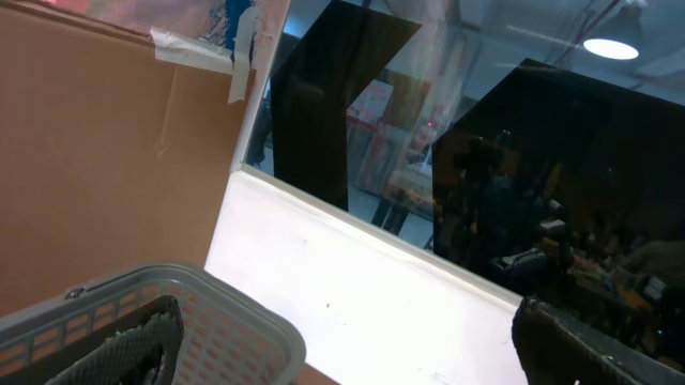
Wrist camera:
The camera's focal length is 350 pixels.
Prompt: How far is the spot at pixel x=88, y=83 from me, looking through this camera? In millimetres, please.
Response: approximately 473 millimetres

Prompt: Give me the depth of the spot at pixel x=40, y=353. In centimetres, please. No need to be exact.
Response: approximately 43 centimetres

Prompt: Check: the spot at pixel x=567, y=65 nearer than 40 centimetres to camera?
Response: no

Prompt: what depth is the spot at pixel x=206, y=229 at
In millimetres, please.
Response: approximately 850 millimetres

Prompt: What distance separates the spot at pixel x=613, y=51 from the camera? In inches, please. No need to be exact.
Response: approximately 24 inches

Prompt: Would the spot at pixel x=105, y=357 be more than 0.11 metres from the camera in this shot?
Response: no

